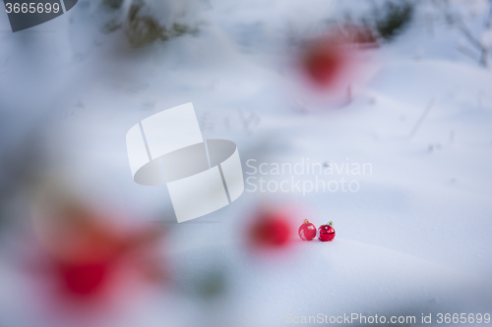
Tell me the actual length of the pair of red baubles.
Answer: 0.12 metres
